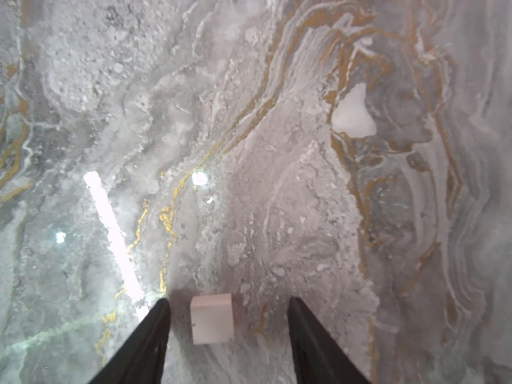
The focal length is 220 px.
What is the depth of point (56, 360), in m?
0.10
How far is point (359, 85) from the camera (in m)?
0.09
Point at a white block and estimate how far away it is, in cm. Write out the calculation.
Location: (210, 308)
Edge pixels: (210, 295), (214, 342)
Apparent size = √((214 − 210)² + (342 − 295)²) = 47 px
Actual size ≈ 2.0 cm
Depth = focal length × actual size ÷ apparent size = 220 × 2.0 ÷ 47 = 9.4 cm
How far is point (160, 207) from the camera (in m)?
0.09
